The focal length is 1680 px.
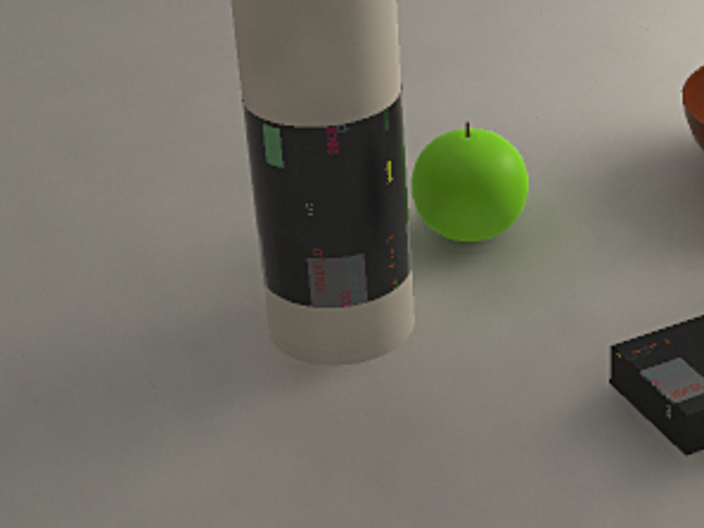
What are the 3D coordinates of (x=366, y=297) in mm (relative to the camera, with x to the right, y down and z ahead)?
(8, 19, 957)

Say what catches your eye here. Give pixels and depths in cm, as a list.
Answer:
- bottle (323,102): 89.0 cm

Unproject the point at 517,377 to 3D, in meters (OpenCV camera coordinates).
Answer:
(0.095, 0.065, 0.955)

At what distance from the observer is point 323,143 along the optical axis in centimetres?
90.2

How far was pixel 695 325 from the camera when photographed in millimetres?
940

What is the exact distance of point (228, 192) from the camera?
1.163 metres

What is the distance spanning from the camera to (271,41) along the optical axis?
0.878m

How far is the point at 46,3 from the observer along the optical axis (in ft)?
4.824

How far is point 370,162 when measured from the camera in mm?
917

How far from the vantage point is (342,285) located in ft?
3.115

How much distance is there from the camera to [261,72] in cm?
89.2
